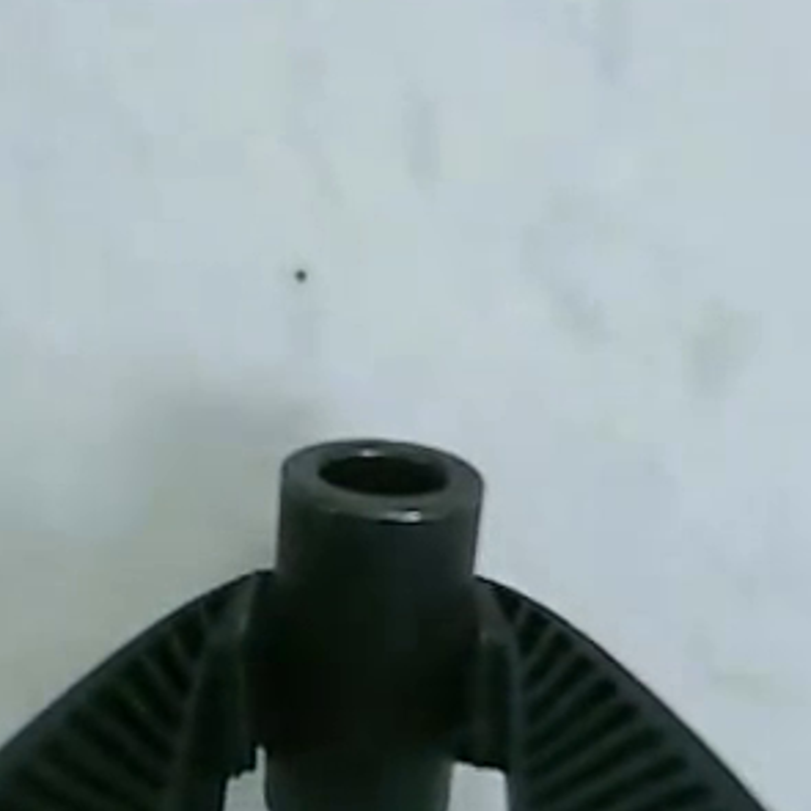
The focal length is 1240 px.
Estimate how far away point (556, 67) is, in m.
0.13
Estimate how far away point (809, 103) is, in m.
0.13
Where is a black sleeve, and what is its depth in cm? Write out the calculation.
Position in the image: (378, 611)
Opposite edges: (252, 655), (479, 638)
Size in pixels = √((479 − 252)² + (655 − 638)²) = 228 px
True size ≈ 2.2 cm
Distance = focal length × true size / size in pixels = 1240 × 2.2 / 228 = 12.0 cm
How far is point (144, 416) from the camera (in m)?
0.14
